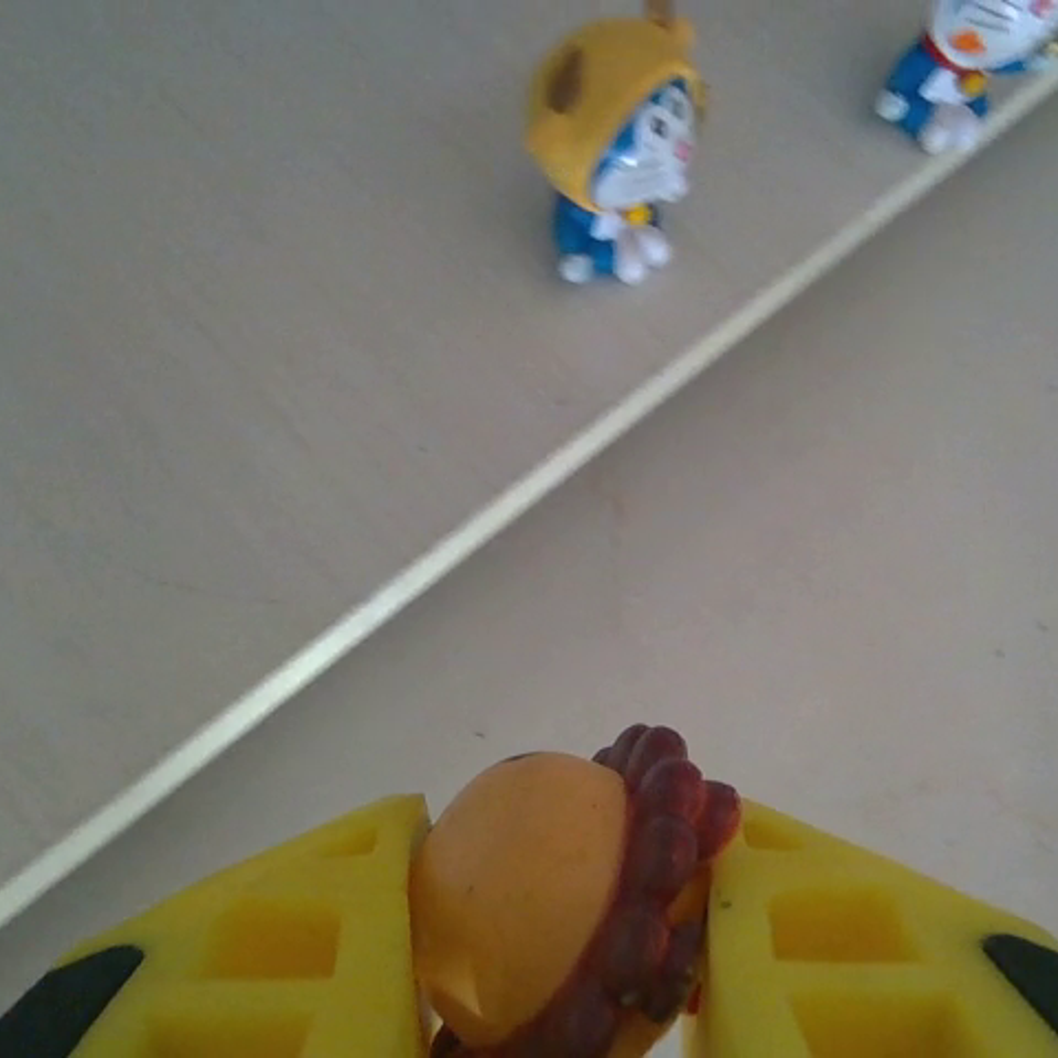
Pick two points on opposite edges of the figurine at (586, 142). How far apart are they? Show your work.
True size: about 2.7 cm
Edge pixels: (527, 142), (695, 142)
Size in pixels = 695 - 527 = 168 px
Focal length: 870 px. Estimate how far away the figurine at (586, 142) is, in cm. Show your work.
Depth = focal length * true size / size in pixels = 870 * 2.7 / 168 = 14.0 cm
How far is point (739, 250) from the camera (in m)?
0.170
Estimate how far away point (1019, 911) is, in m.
0.192
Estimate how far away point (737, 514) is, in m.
0.221
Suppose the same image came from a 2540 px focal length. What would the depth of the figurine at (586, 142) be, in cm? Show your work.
Depth = focal length * true size / size in pixels = 2540 * 2.7 / 168 = 40.8 cm
